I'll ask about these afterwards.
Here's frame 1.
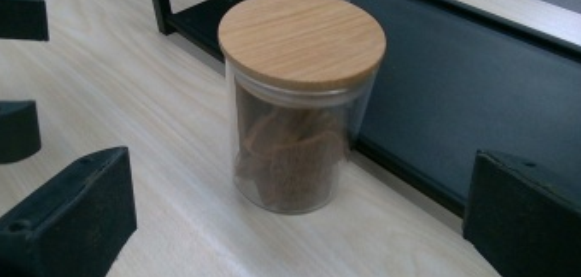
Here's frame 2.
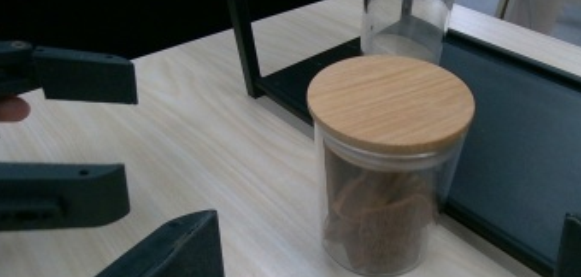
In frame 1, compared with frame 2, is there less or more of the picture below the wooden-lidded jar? more
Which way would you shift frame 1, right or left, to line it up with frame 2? right
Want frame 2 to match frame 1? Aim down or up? down
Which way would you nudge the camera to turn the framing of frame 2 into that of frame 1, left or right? right
